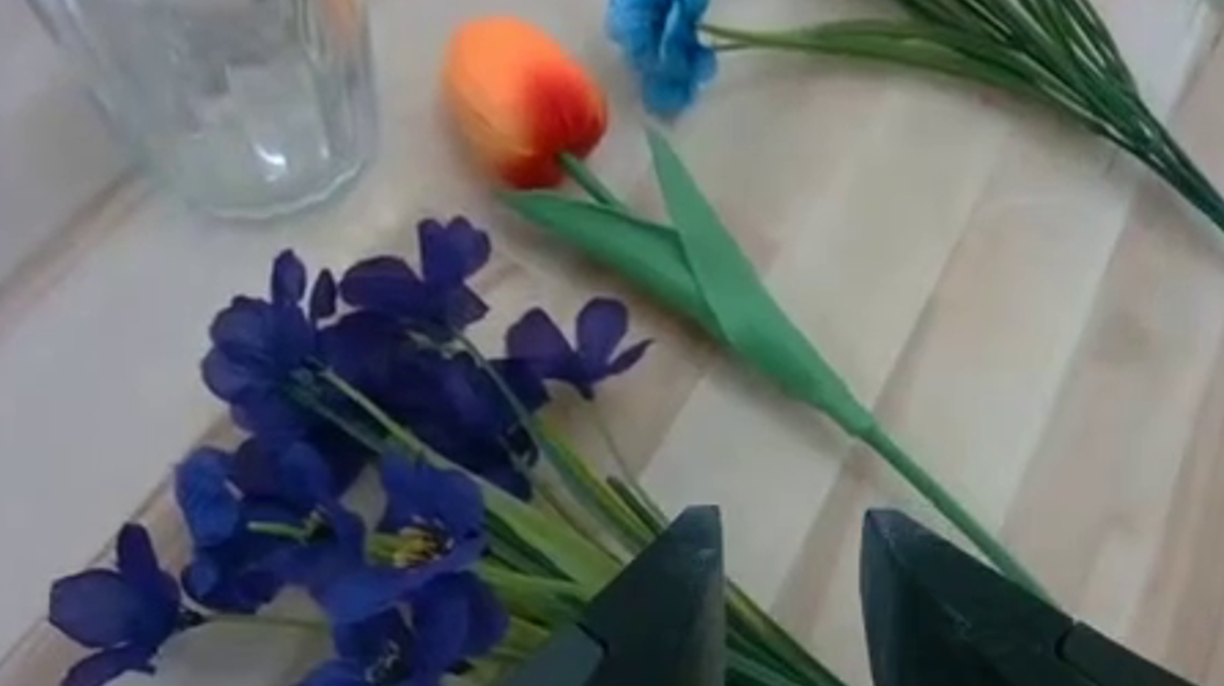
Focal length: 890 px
camera range to the bloom at [577, 366]:
198 millimetres
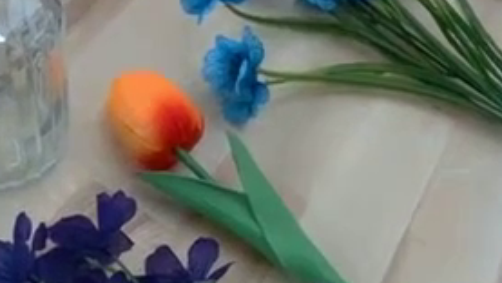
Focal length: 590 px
camera range to the orange bud at [154, 113]:
239 millimetres
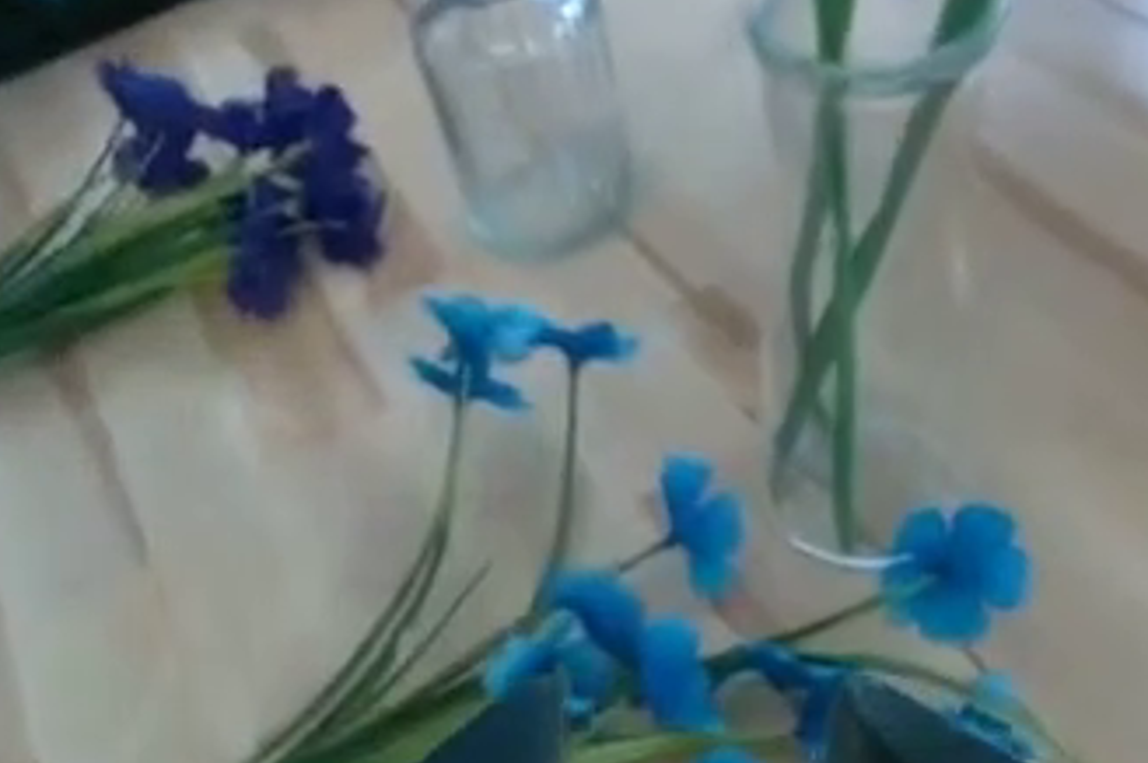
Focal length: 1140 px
camera range to the vase at [887, 306]:
255 millimetres
